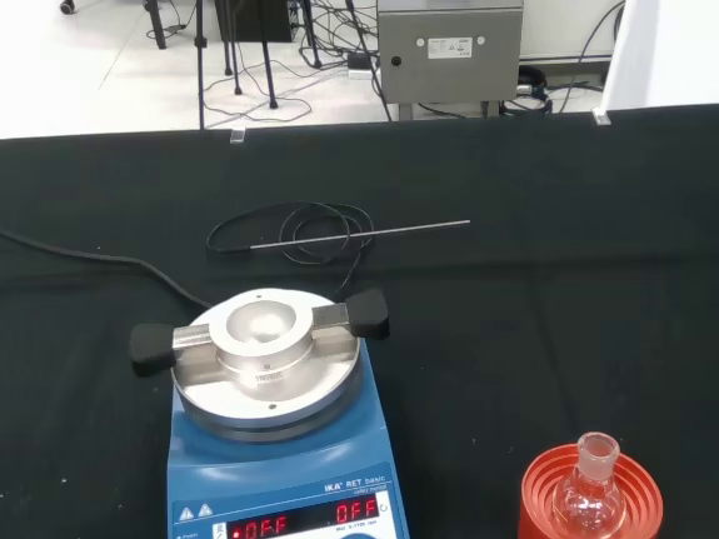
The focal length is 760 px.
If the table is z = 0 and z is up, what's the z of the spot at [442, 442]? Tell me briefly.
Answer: Relative to the table, the height of the spot at [442, 442] is 0.0 centimetres.
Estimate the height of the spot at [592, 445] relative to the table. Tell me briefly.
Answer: Relative to the table, the height of the spot at [592, 445] is 8.8 centimetres.
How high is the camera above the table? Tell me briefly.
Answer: The lens's height over the table is 49.6 centimetres.
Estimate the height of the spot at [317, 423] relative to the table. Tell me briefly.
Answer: Relative to the table, the height of the spot at [317, 423] is 6.7 centimetres.
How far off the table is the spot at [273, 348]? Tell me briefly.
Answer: The spot at [273, 348] is 11.7 centimetres above the table.
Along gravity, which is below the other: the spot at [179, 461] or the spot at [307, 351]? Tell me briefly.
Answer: Of the spot at [179, 461] and the spot at [307, 351], the spot at [179, 461] is lower.
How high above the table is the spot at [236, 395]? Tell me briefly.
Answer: Measured up from the table, the spot at [236, 395] is at 8.9 centimetres.
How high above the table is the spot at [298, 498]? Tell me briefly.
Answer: Measured up from the table, the spot at [298, 498] is at 5.2 centimetres.
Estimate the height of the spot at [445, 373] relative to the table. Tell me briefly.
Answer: Relative to the table, the height of the spot at [445, 373] is 0.0 centimetres.
